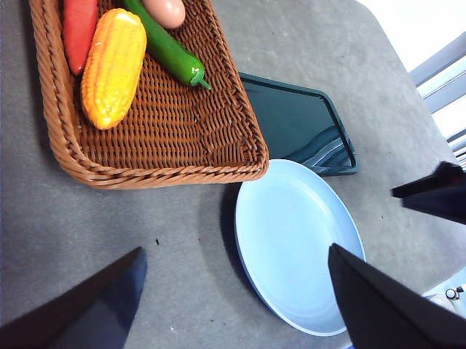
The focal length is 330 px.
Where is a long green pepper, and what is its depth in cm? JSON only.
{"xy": [167, 49], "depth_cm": 36.7}
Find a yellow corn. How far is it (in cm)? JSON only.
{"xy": [113, 67], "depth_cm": 28.5}
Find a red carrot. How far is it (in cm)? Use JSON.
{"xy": [79, 29], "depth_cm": 30.3}
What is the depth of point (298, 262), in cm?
38.7
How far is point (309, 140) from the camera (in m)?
0.52
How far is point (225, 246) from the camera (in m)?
0.34
